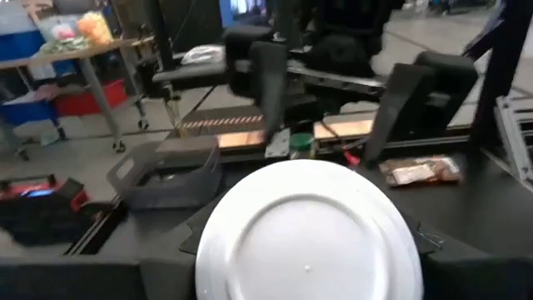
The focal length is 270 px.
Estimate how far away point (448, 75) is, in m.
0.186
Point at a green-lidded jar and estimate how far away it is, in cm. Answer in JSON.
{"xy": [302, 140], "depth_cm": 44.9}
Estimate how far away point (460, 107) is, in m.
0.194
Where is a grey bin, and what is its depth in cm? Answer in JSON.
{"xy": [186, 157], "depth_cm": 62.6}
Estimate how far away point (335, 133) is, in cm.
63.1
